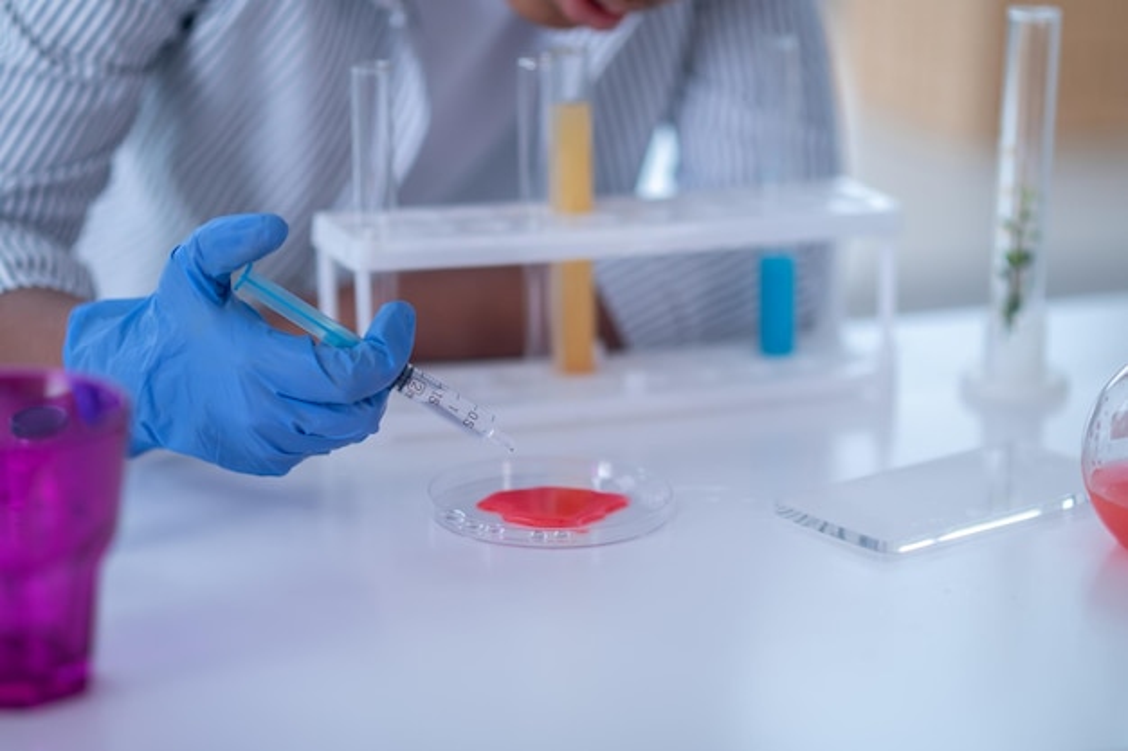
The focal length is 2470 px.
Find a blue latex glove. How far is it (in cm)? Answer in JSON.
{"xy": [236, 362], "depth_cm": 90.9}
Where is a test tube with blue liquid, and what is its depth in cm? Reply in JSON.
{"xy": [775, 179], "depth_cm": 113.2}
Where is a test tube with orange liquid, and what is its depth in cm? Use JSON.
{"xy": [563, 195], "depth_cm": 108.5}
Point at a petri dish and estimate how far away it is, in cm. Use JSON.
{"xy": [564, 478], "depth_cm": 97.6}
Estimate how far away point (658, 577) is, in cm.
89.7
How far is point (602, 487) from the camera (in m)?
0.971
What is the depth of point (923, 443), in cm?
103.8
